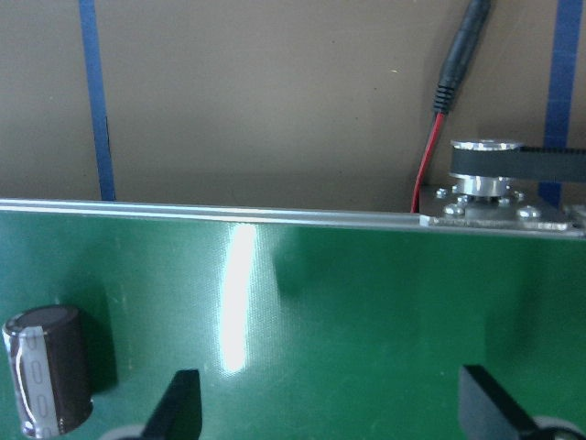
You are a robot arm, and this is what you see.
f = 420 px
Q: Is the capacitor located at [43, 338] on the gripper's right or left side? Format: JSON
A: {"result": "left"}
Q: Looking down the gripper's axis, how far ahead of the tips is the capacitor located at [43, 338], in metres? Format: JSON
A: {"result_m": 0.019}
